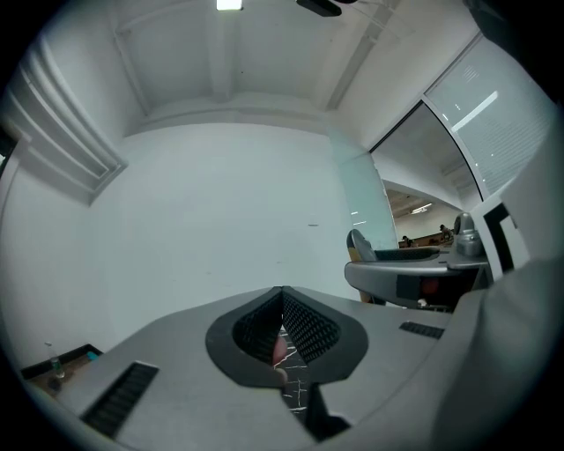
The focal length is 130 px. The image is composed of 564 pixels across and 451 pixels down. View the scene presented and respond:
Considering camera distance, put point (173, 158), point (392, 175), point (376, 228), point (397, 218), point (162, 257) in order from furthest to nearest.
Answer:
point (397, 218) > point (392, 175) > point (376, 228) > point (173, 158) > point (162, 257)

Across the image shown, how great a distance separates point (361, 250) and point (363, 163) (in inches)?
68.51

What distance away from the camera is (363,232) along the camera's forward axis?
1.139 metres

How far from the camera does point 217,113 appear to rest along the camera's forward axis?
1.316m

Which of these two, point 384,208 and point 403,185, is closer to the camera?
point 384,208

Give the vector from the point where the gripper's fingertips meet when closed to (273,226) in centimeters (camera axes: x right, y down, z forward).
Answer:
(-6.3, -3.0, 86.0)

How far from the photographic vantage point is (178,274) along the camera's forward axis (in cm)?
73.9

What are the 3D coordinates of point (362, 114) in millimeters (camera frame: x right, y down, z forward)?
(1201, -1619, 1445)

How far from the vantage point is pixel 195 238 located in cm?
82.6

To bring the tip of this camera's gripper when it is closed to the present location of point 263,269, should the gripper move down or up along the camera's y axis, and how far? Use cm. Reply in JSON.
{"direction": "down", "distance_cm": 26.0}

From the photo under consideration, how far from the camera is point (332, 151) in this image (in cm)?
133.0

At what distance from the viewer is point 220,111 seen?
1.332 metres

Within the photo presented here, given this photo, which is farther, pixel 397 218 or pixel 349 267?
pixel 397 218

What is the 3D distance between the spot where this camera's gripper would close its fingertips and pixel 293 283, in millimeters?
873

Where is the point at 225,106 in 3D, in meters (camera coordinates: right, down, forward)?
(-0.740, -1.560, 1.343)

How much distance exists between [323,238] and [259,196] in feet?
1.981

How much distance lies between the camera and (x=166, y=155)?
901 mm

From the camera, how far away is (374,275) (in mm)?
97

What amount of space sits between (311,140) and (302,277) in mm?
1367

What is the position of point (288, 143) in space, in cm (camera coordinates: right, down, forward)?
(7.5, -80.4, 120.8)

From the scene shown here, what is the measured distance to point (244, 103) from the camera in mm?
1417

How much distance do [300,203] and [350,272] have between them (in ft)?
3.165

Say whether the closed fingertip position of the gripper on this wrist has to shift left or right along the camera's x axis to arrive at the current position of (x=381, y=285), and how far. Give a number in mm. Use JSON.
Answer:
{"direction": "right", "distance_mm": 74}

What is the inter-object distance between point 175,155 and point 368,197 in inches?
76.05

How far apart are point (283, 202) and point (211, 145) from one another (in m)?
0.837

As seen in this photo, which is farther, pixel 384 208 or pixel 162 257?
pixel 384 208

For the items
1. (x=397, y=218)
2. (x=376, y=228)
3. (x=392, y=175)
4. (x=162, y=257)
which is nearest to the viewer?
(x=162, y=257)
